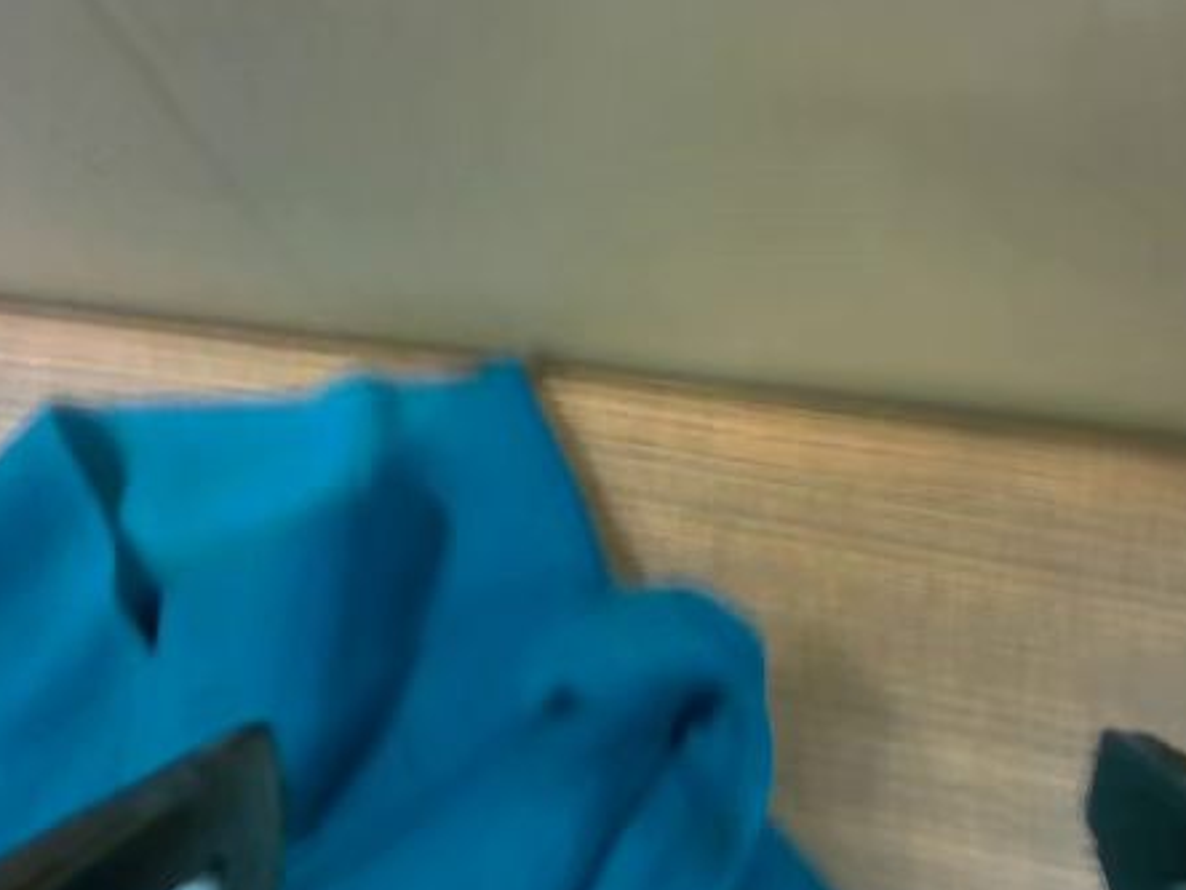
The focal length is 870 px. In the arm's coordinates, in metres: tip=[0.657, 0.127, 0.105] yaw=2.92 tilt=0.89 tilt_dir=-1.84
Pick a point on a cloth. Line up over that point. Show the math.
Cloth: pixel (305, 565)
Spot straight below the gripper: (675, 823)
Gap right in the picture ≈ -0.092 m
Gap up in the picture ≈ 0.057 m
Picture right, in the arm's axes = (cos(yaw), sin(yaw)) = (cos(2.92), sin(2.92)) = (-0.976, 0.220)
Picture up, in the arm's axes = (-sin(yaw), cos(yaw)) = (-0.220, -0.976)
Move = gap right * picture right + gap up * picture up = -0.092 * (-0.976, 0.220) + 0.057 * (-0.220, -0.976) = (0.077, -0.076) m
Target = tip + move = (0.657, 0.127) + (0.077, -0.076) = (0.734, 0.051) m
Distance to move = sqrt(0.077^2 + (-0.076)^2) = 0.108 m
Already lined up (within 0.02 m)? 0.108 >= 0.02, so no
